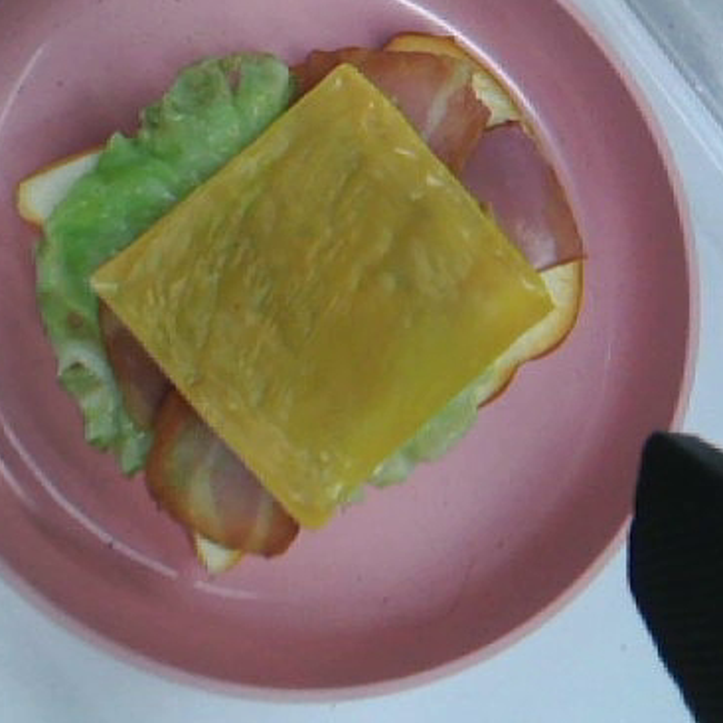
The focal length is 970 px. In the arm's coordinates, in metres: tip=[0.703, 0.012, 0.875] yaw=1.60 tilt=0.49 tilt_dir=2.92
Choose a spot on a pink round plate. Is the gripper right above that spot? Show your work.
Pink round plate: at (429, 573)
Where the gripper would land: (178, 435)
Gap right in the picture ≈ 0.070 m
Gap up in the picture ≈ -0.038 m
Picture right, in the arm's axes = (cos(yaw), sin(yaw)) = (cos(1.60), sin(1.60)) = (-0.029, 1.000)
Picture up, in the arm's axes = (-sin(yaw), cos(yaw)) = (-1.000, -0.029)
Move = gap right × picture right + gap up × picture up = 0.070 × (-0.029, 1.000) + (-0.038) × (-1.000, -0.029) = (0.036, 0.071) m
New position = tip + move = (0.703, 0.012) + (0.036, 0.071) = (0.739, 0.083) m
Length of the move = √(0.036² + 0.071²) = 0.080 m
Lined up (within 0.02 m)? 0.080 ≥ 0.02, so no
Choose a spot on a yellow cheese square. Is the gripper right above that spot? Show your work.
Yellow cheese square: at (328, 287)
Where the gripper would land: (178, 435)
Gap right in the picture ≈ 0.034 m
Gap up in the picture ≈ 0.035 m
Picture right, in the arm's axes = (cos(yaw), sin(yaw)) = (cos(1.60), sin(1.60)) = (-0.029, 1.000)
Picture up, in the arm's axes = (-sin(yaw), cos(yaw)) = (-1.000, -0.029)
Move = gap right × picture right + gap up × picture up = 0.034 × (-0.029, 1.000) + 0.035 × (-1.000, -0.029) = (-0.036, 0.033) m
New position = tip + move = (0.703, 0.012) + (-0.036, 0.033) = (0.667, 0.045) m
Length of the move = √((-0.036)² + 0.033²) = 0.049 m
Lined up (within 0.02 m)? 0.049 ≥ 0.02, so no
